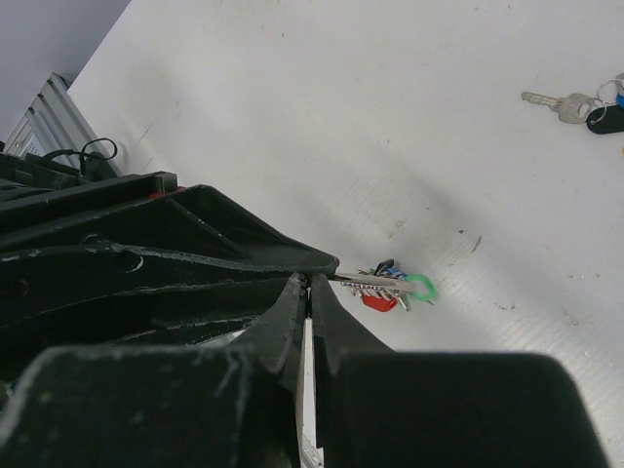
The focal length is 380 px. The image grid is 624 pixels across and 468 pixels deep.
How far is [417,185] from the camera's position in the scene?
13.61 inches

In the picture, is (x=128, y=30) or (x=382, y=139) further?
(x=128, y=30)

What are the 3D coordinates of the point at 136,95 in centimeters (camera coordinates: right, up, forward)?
(-25.0, 20.0, 53.2)

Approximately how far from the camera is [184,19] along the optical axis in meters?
0.519

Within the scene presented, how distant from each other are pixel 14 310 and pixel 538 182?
340mm

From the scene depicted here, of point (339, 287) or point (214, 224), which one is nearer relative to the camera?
point (214, 224)

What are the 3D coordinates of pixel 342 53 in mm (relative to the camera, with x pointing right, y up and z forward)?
(31, 196, 404)

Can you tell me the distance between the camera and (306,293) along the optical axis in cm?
12.3

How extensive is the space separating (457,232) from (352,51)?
222mm

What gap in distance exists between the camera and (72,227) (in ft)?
0.437

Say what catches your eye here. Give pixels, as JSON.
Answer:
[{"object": "keyring", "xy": [390, 287]}]

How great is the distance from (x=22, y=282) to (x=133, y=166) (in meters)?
0.439

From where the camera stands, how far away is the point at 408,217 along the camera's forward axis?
0.344 meters

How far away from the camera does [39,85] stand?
2.087 feet

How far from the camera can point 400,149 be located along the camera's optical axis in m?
0.359

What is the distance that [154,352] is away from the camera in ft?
0.113

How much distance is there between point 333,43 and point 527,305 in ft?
1.058
